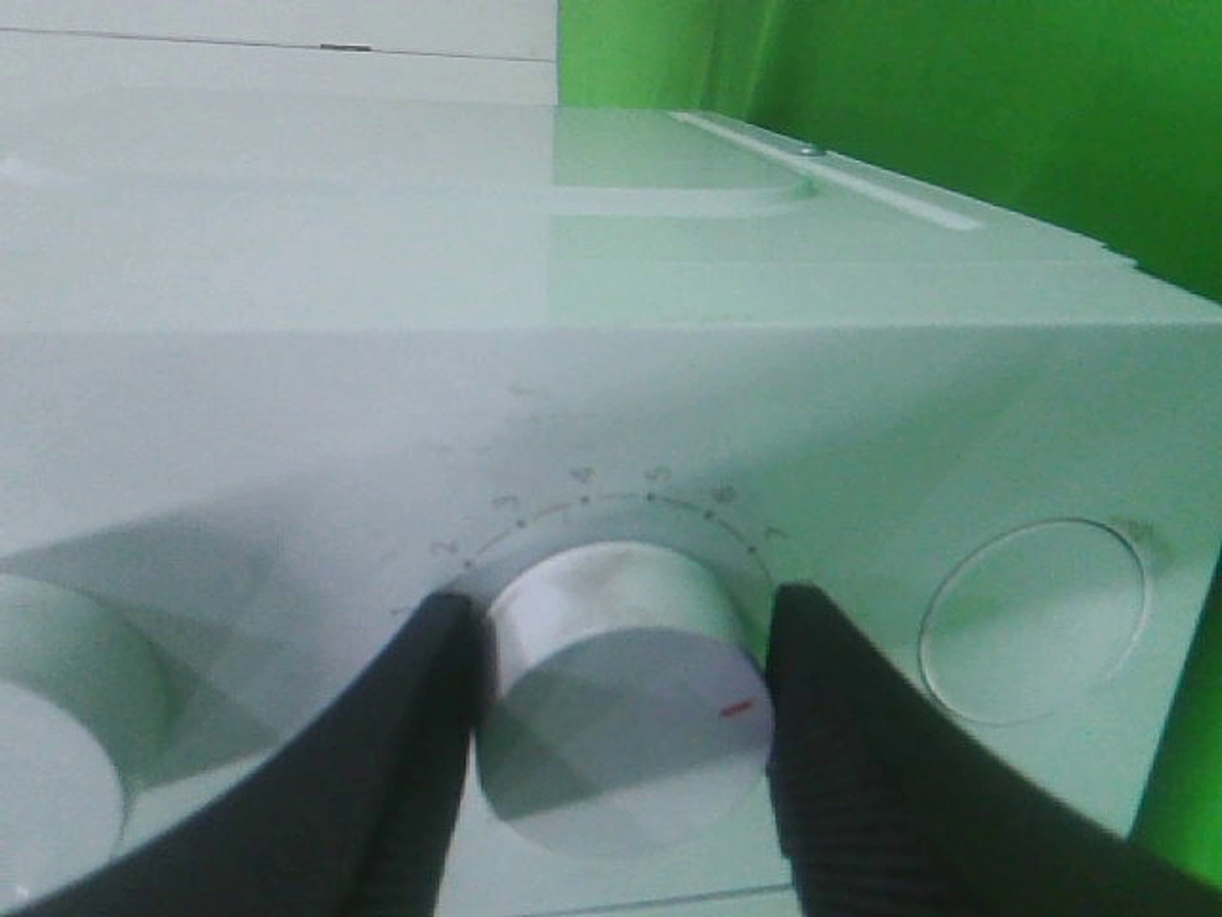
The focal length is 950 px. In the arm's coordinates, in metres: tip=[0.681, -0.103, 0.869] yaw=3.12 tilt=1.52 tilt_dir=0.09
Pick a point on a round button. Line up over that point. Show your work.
Round button: at (1039, 614)
Spot straight below the gripper: (613, 672)
Gap right in the picture ≈ -0.007 m (measured in the arm's xy plane; from this camera angle, the point appears right of the landing spot)
Gap up in the picture ≈ 0.002 m
Picture right, in the arm's axes = (cos(yaw), sin(yaw)) = (cos(3.12), sin(3.12)) = (-1.000, 0.022)
Picture up, in the arm's axes = (-sin(yaw), cos(yaw)) = (-0.022, -1.000)
Move = gap right · picture right + gap up · picture up = -0.007 · (-1.000, 0.022) + 0.002 · (-0.022, -1.000) = (0.007, -0.002) m
Target = tip + move = (0.681, -0.103) + (0.007, -0.002) = (0.688, -0.105) m
Length of the move = √(0.007² + (-0.002)²) = 0.007 m
Lined up to begin with (within 0.02 m)? 0.007 < 0.02, so yes
